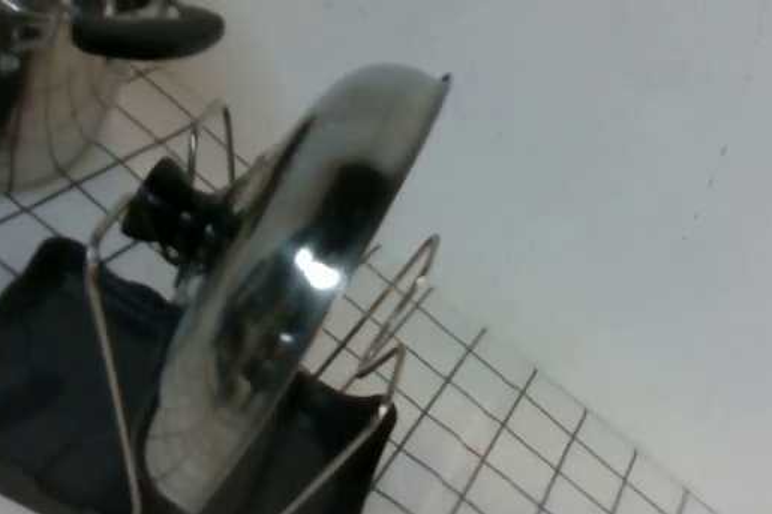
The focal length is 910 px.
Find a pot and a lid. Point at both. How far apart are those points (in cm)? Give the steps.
Pot: pixel (57, 53), depth: about 44.4 cm
Lid: pixel (318, 201), depth: about 31.0 cm
Offset across the image: about 17.6 cm
Depth offset = 44.4 - 31.0 = 13.4 cm
Total distance = sqrt(offset across the image^2 + depth offset^2) = sqrt(17.6^2 + 13.4^2) = 22.1 cm
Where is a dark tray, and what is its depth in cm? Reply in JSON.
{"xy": [54, 460], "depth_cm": 42.9}
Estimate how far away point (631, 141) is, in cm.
55.9
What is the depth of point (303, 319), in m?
0.308
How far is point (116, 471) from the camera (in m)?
0.442
